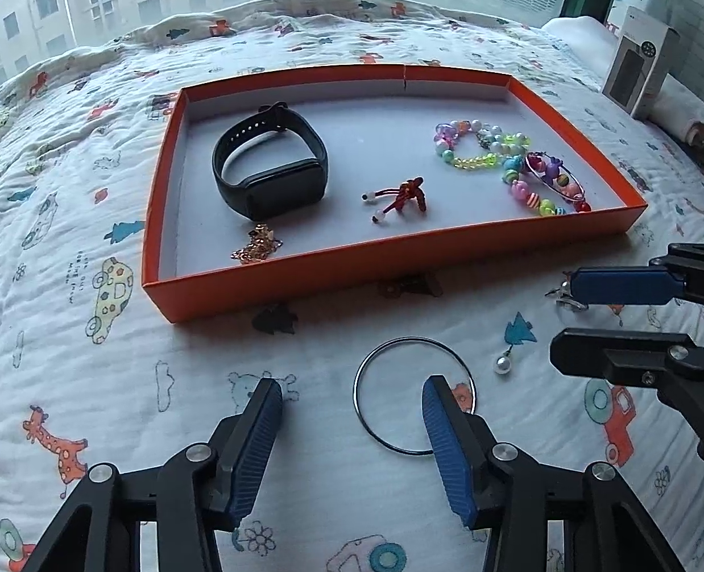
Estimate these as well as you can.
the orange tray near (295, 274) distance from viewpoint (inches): 5
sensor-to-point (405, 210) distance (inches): 7
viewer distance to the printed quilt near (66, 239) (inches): 7
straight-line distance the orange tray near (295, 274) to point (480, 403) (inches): 4
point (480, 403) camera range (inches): 5
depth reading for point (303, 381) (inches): 5
